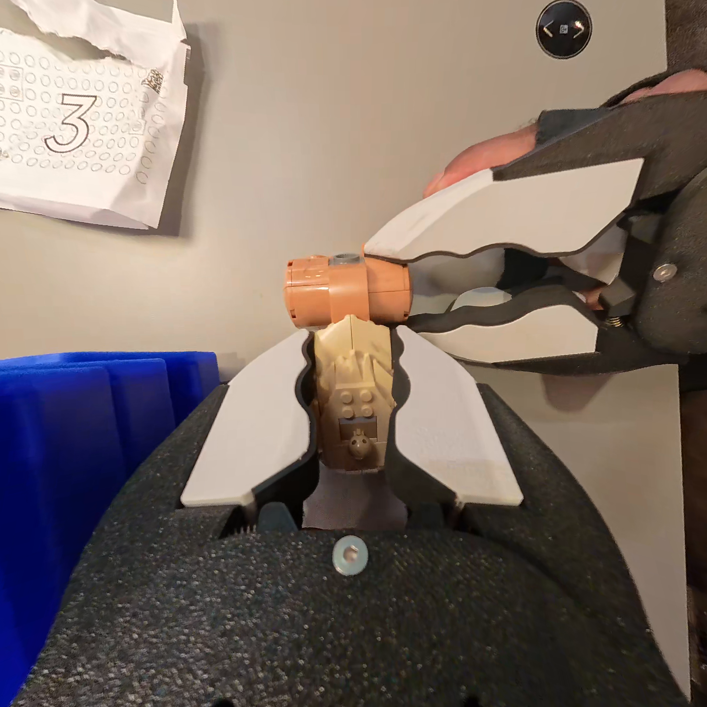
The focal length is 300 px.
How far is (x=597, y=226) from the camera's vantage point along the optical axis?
9.9 centimetres

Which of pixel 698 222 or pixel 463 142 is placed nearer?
pixel 698 222

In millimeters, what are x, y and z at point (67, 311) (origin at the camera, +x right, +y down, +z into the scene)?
(-190, -28, 197)

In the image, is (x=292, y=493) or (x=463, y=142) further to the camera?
(x=463, y=142)

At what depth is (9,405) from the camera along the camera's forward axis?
71 millimetres

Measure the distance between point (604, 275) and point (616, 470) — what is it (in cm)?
16.0

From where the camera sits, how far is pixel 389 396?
0.391ft

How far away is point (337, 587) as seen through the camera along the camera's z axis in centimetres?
4.6

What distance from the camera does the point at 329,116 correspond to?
0.623 ft

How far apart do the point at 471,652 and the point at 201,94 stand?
0.276 metres

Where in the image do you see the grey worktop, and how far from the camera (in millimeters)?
(306, 153), 191 millimeters

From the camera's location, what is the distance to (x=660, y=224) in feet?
0.309

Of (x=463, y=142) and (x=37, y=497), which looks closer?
(x=37, y=497)

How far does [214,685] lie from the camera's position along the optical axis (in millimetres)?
38

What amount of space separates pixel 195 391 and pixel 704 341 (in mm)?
216

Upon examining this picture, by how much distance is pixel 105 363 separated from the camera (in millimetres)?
98

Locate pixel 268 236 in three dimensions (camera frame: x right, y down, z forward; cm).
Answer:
(-5.6, -7.7, 19.5)

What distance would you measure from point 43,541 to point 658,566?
1.123 ft
